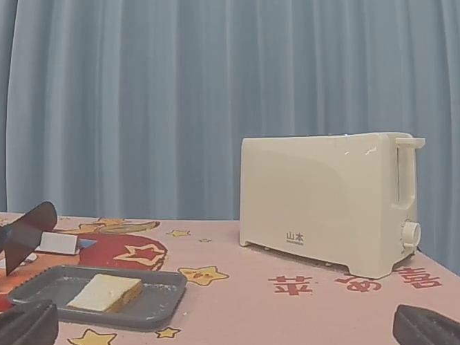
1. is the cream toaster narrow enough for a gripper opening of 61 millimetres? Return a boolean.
False
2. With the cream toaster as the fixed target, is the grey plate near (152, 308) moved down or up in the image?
up
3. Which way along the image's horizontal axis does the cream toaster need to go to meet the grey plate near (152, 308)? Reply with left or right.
left
